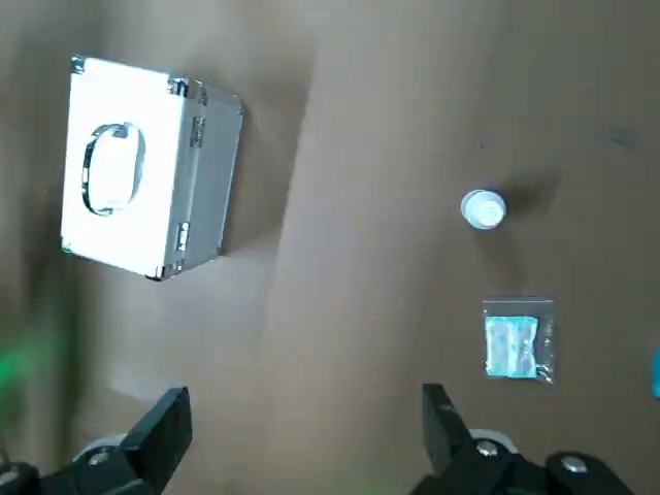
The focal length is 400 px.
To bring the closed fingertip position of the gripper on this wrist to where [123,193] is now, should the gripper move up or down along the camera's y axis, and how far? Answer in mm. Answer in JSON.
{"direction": "up", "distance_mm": 123}

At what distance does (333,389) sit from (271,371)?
0.352ft

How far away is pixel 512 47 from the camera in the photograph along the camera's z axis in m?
0.49

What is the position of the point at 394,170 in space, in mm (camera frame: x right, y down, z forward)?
(88, -110, 557)

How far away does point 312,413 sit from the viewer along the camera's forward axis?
2.160ft

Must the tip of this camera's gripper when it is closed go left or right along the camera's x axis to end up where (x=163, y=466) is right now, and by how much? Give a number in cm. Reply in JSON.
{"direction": "left", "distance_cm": 4.1}

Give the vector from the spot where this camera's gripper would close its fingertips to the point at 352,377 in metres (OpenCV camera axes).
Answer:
(0.041, 0.149, 0.475)

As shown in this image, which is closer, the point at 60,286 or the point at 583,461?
the point at 583,461

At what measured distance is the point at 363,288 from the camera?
0.60 m

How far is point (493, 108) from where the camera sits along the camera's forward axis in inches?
20.17

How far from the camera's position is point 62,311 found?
74.5 centimetres

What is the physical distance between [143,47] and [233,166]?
0.773 feet

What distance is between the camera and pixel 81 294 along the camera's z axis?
72.8cm

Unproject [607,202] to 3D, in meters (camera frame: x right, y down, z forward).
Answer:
(0.349, -0.059, 0.500)

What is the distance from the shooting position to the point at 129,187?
0.48 meters

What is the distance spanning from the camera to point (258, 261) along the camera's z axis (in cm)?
63.2

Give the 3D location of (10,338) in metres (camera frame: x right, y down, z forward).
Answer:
(-0.638, 0.178, 0.789)

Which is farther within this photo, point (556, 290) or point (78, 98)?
point (556, 290)

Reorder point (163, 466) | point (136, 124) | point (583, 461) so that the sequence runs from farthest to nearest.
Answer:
point (136, 124), point (163, 466), point (583, 461)

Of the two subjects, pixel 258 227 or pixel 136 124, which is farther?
pixel 258 227

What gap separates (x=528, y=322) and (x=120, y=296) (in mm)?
668

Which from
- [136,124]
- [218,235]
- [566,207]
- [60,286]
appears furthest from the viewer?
[60,286]

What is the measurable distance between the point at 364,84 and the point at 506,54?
182mm

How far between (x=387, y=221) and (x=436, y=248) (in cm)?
7.9

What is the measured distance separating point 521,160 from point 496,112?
0.227 feet

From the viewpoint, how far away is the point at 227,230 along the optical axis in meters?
0.64

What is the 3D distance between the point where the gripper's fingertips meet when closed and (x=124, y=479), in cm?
8.0
